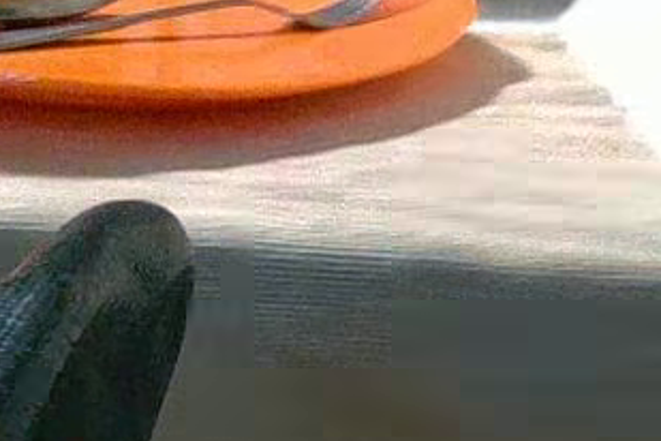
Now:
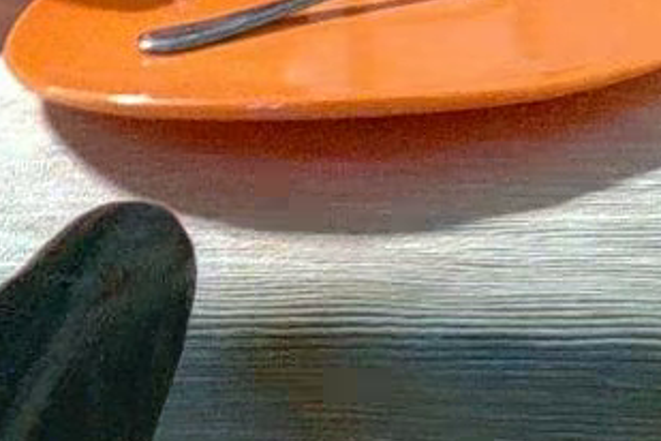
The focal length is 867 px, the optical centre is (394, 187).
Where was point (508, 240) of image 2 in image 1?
[177, 186]
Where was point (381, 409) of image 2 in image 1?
hidden
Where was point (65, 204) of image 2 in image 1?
out of view
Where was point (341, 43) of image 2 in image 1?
[111, 58]
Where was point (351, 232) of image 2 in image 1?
[63, 173]
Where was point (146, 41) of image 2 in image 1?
out of view
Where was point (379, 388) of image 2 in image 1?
hidden
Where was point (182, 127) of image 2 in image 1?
out of view
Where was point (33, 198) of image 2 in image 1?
out of view
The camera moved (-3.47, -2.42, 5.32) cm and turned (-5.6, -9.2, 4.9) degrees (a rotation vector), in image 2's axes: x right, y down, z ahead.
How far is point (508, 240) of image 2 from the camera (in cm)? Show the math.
Same point in image 1: (177, 186)
Lens distortion: small
Corrected for the turn = (177, 186) rotated by (5.6, 9.2, -4.9) degrees = (317, 114)
Disparity in x = 317 - 508 = -191 px
Pixels from centre = 317 - 394 = -77 px
Depth = (focal length × move right - pixels from centre × move ahead) / disparity = (867 × (-3.47) - (-77) × 5.32) / (-191) = (-3008.49 - (-409.64)) / (-191) = -2598.85 / (-191) = 13.6 cm
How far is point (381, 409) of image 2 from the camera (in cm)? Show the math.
Same point in image 1: hidden, so can't triangulate
Depth by eye ≈ 12.3 cm
